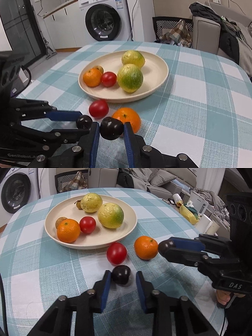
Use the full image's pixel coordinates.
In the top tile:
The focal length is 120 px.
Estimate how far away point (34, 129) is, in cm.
11.5
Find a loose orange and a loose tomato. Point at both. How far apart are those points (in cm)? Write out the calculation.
Loose orange: pixel (128, 118), depth ≈ 14.8 cm
Loose tomato: pixel (98, 108), depth ≈ 18.1 cm
Difference across the image ≈ 4.0 cm
Depth difference = 18.1 − 14.8 = 3.3 cm
Straight-line distance = √(difference across the image² + depth difference²) = √(4.0² + 3.3²) = 5.2 cm
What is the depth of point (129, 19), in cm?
102.0
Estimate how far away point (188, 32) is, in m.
1.073
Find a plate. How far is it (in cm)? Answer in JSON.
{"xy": [156, 87], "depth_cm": 18.3}
